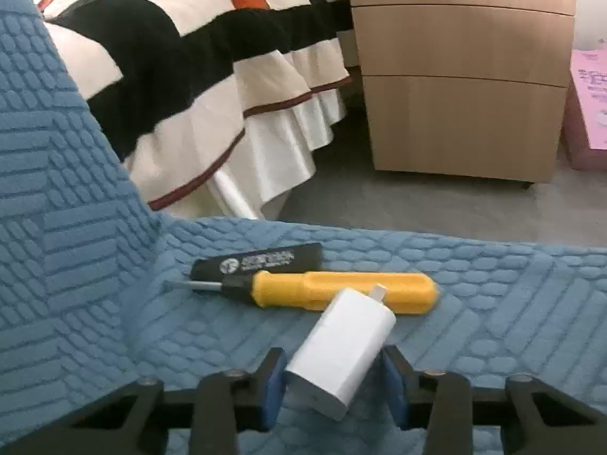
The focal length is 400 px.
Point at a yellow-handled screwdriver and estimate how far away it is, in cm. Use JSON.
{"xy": [411, 293], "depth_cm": 19.4}
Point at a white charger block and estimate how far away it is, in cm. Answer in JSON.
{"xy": [325, 373], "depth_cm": 13.0}
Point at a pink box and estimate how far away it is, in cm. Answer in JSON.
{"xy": [601, 134], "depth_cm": 73.5}
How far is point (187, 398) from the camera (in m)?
0.084
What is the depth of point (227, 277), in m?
0.229
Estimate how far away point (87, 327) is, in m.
0.230
